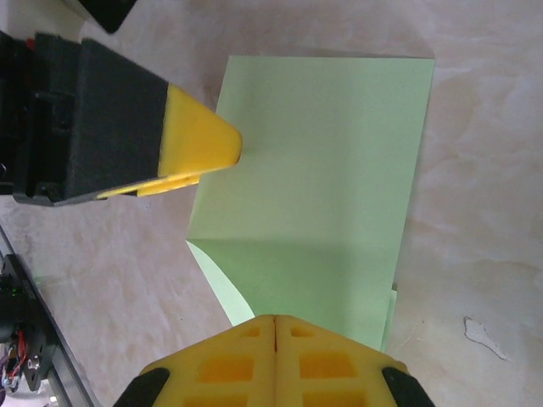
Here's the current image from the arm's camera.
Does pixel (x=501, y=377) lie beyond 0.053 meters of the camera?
yes

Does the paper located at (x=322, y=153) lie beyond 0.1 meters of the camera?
yes

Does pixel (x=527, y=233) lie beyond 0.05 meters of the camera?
yes

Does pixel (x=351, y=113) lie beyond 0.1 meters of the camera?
yes

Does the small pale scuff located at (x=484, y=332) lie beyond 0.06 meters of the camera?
yes

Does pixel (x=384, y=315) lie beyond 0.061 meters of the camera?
yes

